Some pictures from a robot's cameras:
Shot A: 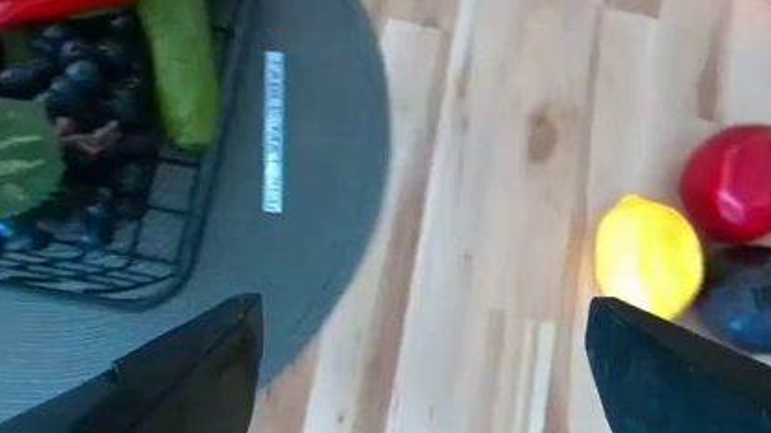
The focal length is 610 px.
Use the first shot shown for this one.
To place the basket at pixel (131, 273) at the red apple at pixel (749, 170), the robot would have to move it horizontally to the right in the image.
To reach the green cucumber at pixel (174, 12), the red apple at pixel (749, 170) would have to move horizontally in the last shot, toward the left.
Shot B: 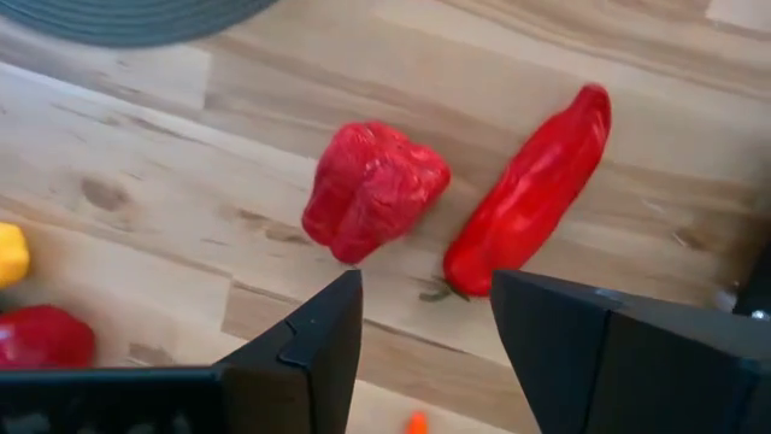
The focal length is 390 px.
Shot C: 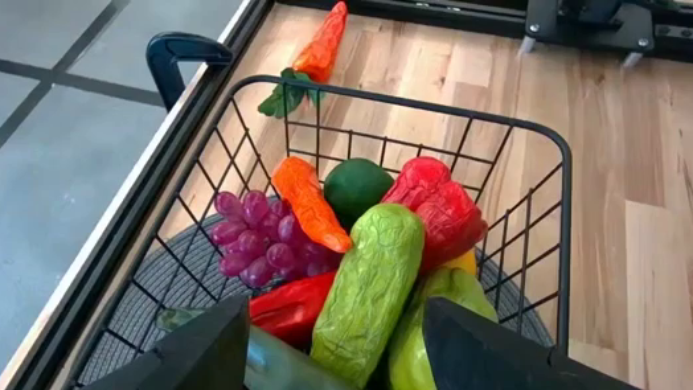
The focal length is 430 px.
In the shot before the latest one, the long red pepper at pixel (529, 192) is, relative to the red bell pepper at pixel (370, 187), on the right.
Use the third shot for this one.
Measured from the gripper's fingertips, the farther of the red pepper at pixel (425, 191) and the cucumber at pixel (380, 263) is the red pepper.
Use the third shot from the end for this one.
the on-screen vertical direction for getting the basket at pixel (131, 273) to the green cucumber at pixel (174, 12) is up
